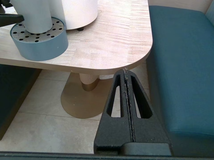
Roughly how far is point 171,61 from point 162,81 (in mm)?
147

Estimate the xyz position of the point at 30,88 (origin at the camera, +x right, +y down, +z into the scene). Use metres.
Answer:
(-0.584, 0.065, 1.115)

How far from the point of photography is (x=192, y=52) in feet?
2.686

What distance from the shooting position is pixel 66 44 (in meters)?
0.357

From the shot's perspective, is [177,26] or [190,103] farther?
[177,26]

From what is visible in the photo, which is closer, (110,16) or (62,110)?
(110,16)

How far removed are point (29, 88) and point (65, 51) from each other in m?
0.900

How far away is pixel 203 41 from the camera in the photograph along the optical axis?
88.3 centimetres

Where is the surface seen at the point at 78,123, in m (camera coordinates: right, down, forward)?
(-0.185, 0.284, 0.961)

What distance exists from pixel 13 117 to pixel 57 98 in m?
0.299

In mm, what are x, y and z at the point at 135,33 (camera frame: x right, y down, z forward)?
(74, -120, 375)

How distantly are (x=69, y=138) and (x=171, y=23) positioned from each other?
3.430 ft

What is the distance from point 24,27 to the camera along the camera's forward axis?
1.122ft

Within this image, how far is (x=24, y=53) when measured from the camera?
0.314 m

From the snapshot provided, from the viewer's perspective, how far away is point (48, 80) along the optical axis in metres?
1.189

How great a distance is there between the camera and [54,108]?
102.8 cm

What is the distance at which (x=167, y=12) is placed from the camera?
114.2 cm

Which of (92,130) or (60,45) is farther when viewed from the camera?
(92,130)

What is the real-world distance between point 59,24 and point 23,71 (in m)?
0.803

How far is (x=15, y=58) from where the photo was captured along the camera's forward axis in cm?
32.7

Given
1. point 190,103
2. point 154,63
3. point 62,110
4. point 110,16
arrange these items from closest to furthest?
1. point 110,16
2. point 190,103
3. point 154,63
4. point 62,110

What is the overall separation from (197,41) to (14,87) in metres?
1.193

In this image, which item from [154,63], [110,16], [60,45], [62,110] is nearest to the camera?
[60,45]
